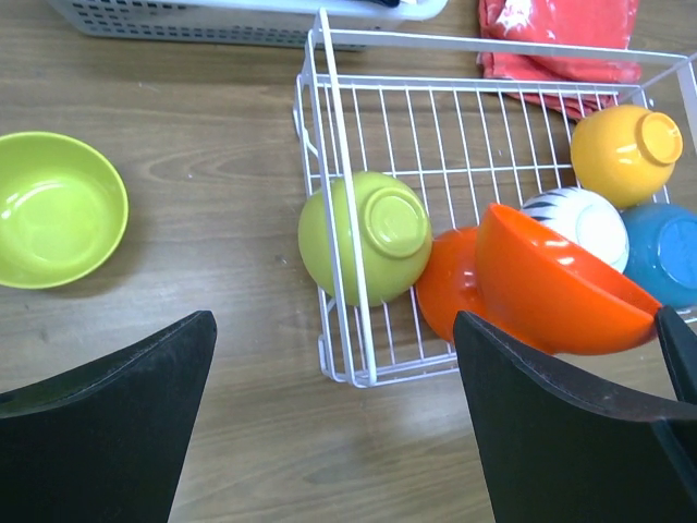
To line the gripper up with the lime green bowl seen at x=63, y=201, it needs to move 0.222 m to the left.
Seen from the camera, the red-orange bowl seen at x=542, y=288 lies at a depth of 0.208 m.
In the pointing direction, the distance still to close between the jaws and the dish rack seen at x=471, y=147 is 0.321 m.
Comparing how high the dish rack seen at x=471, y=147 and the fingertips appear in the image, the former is higher.
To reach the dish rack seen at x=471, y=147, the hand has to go right.
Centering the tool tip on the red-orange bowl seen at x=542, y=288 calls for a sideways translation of 0.100 m to the right.
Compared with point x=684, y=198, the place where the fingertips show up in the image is lower.
